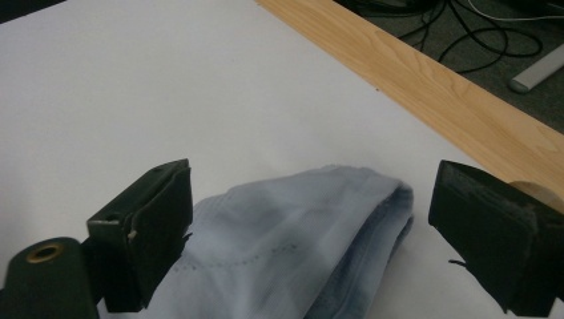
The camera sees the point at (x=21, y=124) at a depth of 28 cm.
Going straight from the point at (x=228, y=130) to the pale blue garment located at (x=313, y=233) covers 14 cm.
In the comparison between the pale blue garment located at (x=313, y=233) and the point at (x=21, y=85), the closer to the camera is the pale blue garment located at (x=313, y=233).
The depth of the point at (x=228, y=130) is 26 cm.
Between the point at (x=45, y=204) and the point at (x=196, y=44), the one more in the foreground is the point at (x=45, y=204).
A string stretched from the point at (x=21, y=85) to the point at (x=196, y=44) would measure 19 cm.
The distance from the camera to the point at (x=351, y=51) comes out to 33 cm.
